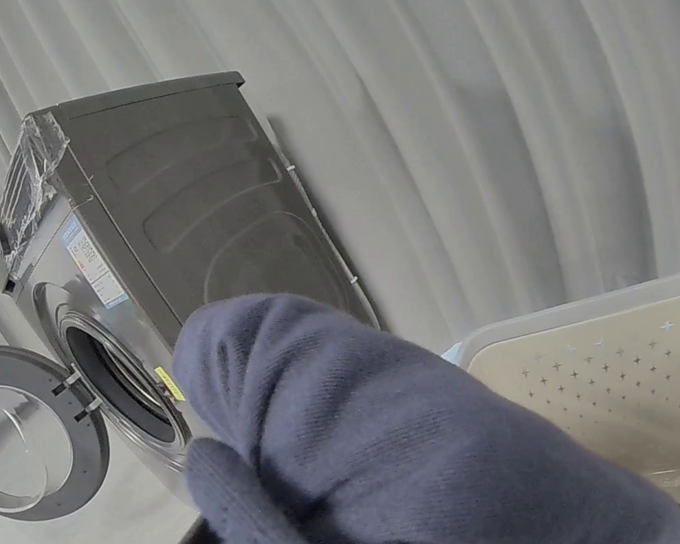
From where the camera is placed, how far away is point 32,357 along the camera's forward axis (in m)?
0.576

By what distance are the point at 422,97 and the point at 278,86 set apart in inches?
12.06

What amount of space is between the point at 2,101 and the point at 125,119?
57.28 inches

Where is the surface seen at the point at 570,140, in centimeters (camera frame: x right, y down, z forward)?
(43.8, -24.0, 60.0)

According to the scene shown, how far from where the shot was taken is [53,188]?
293 millimetres

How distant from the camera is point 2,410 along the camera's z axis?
50.4 cm

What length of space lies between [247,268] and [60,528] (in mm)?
1378

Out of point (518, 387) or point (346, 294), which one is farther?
point (346, 294)

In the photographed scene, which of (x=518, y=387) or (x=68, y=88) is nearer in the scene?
(x=518, y=387)

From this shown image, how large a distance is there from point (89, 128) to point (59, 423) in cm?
65.8

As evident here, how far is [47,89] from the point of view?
0.898 m

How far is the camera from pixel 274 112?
72.8cm

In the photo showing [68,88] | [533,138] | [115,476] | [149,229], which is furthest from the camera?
[115,476]

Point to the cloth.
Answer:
(389, 472)

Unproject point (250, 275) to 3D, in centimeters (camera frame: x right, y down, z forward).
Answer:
(-12.4, 0.5, 48.7)

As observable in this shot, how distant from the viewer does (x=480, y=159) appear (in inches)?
28.14

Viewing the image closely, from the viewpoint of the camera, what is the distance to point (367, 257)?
2.771ft

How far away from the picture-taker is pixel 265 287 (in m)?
0.505
